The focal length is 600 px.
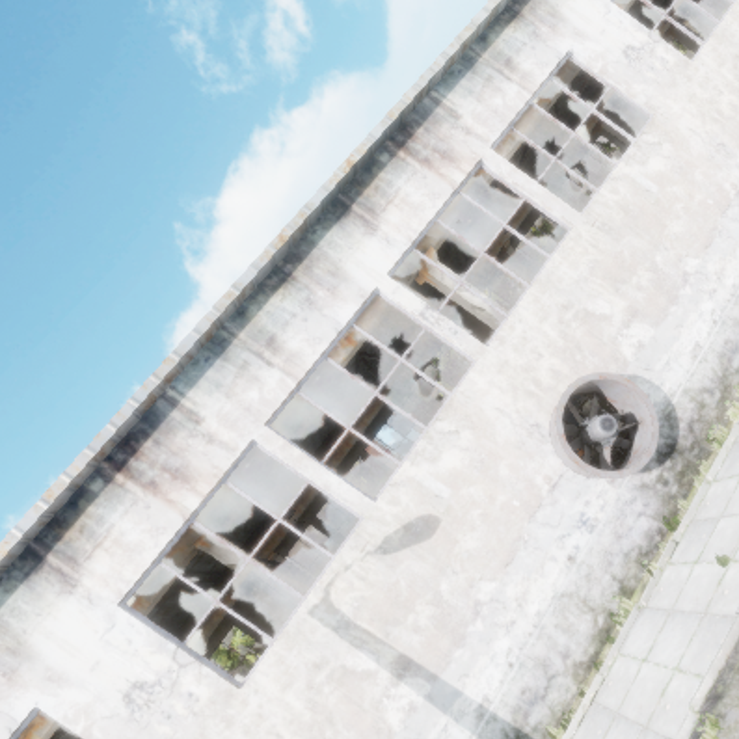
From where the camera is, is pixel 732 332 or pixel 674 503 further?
pixel 732 332

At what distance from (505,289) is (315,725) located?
3607 centimetres

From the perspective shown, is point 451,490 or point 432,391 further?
point 432,391

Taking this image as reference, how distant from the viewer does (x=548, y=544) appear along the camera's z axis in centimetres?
1131

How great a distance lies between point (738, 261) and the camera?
44.9 feet

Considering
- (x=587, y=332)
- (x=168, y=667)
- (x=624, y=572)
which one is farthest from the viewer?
(x=587, y=332)

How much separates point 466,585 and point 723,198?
11281 mm

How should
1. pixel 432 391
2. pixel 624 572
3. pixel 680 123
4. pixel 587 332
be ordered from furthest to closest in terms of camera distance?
pixel 432 391 → pixel 680 123 → pixel 587 332 → pixel 624 572

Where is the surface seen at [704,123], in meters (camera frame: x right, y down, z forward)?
(8.47, -6.11, 14.95)

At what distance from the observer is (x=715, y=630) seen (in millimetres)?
7852

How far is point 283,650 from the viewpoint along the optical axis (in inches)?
415

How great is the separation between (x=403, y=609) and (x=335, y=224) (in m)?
8.12

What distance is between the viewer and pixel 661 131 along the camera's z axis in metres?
14.8

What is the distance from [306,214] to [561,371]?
622 centimetres

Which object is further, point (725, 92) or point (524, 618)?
point (725, 92)

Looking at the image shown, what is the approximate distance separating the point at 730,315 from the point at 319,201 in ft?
31.5

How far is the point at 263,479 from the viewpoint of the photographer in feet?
80.7

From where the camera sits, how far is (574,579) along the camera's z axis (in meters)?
11.1

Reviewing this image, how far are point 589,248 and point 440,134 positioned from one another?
427 centimetres

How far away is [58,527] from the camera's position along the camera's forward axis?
1120 cm

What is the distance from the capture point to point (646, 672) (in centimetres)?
873

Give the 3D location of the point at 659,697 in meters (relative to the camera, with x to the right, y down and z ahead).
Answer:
(4.42, 4.99, 7.99)

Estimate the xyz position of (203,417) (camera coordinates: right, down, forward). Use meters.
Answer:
(-3.09, 1.01, 11.97)
